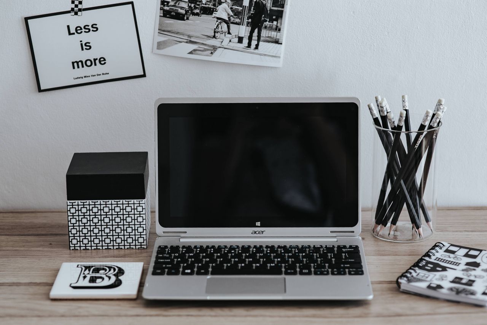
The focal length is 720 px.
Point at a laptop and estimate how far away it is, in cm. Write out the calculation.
Location: (257, 201)
Edges: (156, 197), (358, 203)
Apparent size = sqrt((358 - 156)^2 + (203 - 197)^2) = 202 px
Actual size ≈ 25.9 cm
Distance from the camera = focal length * actual size / apparent size = 720 * 25.9 / 202 = 92.3 cm
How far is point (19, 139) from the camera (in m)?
1.035
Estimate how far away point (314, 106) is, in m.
0.910
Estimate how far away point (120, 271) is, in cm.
87.0
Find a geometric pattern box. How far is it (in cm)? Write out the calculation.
Location: (109, 200)
Edges: (106, 247), (110, 152)
Apparent size = sqrt((110 - 106)^2 + (247 - 152)^2) = 95 px
Actual size ≈ 12.2 cm
Distance from the camera = focal length * actual size / apparent size = 720 * 12.2 / 95 = 92.5 cm
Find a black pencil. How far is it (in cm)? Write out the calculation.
Location: (408, 144)
Edges: (403, 95), (428, 225)
Apparent size = sqrt((428 - 403)^2 + (225 - 95)^2) = 132 px
Actual size ≈ 17.5 cm
Distance from the camera = focal length * actual size / apparent size = 720 * 17.5 / 132 = 95.5 cm
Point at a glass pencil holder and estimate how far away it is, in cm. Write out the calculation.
Location: (405, 182)
Edges: (401, 242), (409, 114)
Apparent size = sqrt((409 - 401)^2 + (242 - 114)^2) = 128 px
Actual size ≈ 16.9 cm
Distance from the camera = focal length * actual size / apparent size = 720 * 16.9 / 128 = 95.1 cm
